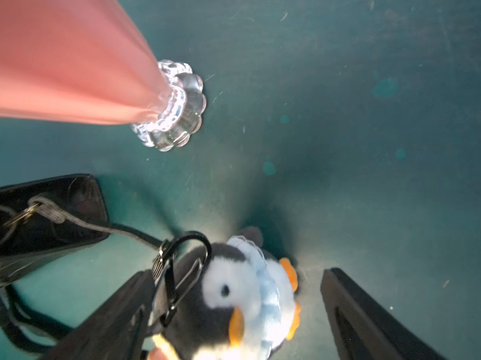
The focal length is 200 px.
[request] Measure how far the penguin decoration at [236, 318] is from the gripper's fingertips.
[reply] 3.0 cm.
